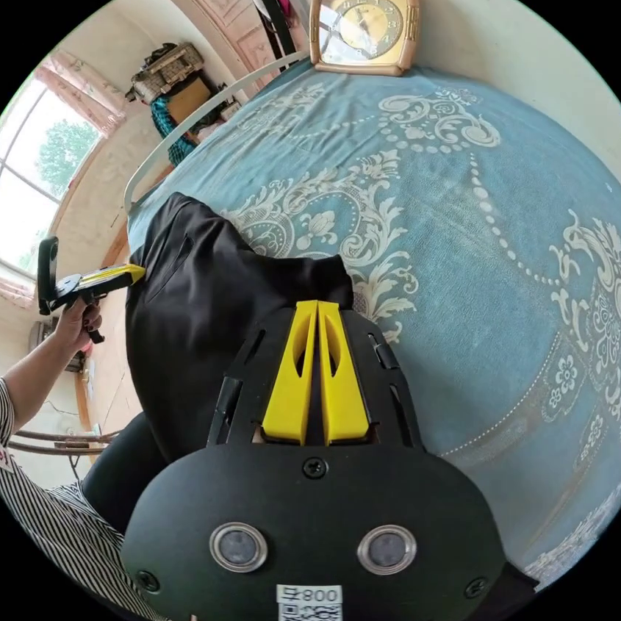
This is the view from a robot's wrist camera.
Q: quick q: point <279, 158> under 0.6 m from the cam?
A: yes
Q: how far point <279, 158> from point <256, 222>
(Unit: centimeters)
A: 13.0 cm
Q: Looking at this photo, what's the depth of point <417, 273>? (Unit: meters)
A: 0.161 m
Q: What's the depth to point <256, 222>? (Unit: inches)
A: 9.6 in
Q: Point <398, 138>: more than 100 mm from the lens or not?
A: yes
